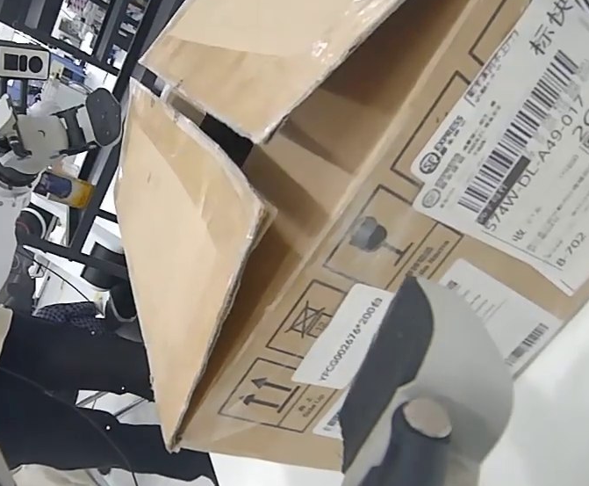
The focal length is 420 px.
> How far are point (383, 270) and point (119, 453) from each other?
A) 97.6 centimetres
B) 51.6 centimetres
A
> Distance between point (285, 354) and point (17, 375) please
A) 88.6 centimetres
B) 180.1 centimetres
A
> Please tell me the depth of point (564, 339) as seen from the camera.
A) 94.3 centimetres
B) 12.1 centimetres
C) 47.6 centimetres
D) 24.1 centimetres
D
